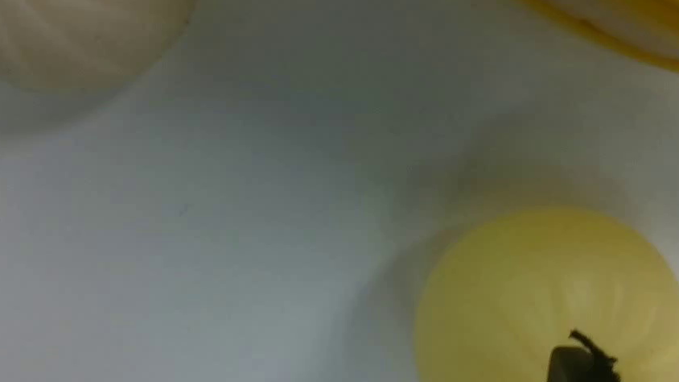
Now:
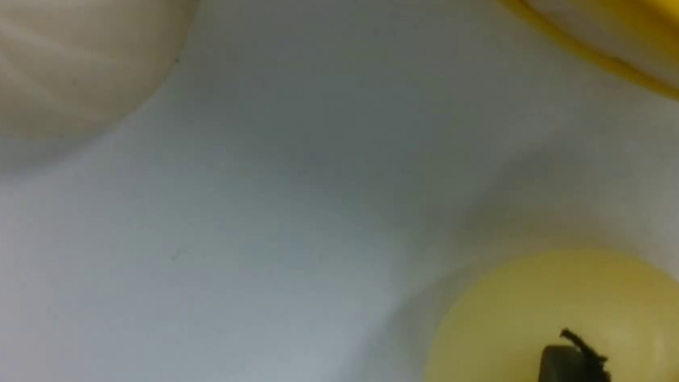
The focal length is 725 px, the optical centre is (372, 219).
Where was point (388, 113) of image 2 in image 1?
[380, 76]
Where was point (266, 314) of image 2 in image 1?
[268, 265]
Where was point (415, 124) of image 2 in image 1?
[405, 86]
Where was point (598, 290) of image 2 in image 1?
[573, 236]
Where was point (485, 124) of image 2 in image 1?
[469, 86]
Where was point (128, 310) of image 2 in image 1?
[139, 261]
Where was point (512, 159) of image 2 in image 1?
[494, 119]
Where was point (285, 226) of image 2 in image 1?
[285, 181]
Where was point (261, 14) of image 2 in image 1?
out of view
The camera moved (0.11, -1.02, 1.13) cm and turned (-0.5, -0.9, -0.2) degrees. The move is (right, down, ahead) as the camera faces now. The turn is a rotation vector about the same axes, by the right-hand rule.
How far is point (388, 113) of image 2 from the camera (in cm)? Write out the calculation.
Match in image 1: (380, 76)
Lens distortion: small
With the camera's turn undone = (380, 76) rotated by (0.5, 0.9, 0.2) degrees = (392, 69)
Disparity in y = 69 − 113 = -44 px
Pixels from centre = 69 − 219 = -150 px
Depth = (focal length × move down − pixels from centre × move ahead) ÷ disparity = (725 × (-1.02) − (-150) × 1.13) ÷ (-44) = (-739.5 − (-169.5)) ÷ (-44) = -570 ÷ (-44) = 13.0 cm
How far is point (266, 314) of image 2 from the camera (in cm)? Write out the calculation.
Match in image 1: (268, 265)
Lens distortion: small
With the camera's turn undone = (268, 265) rotated by (0.5, 0.9, 0.2) degrees = (279, 258)
Disparity in y = 258 − 314 = -56 px
Pixels from centre = 258 − 219 = 39 px
Depth = (focal length × move down − pixels from centre × move ahead) ÷ disparity = (725 × (-1.02) − 39 × 1.13) ÷ (-56) = (-739.5 − 44.07) ÷ (-56) = -783.57 ÷ (-56) = 14.0 cm
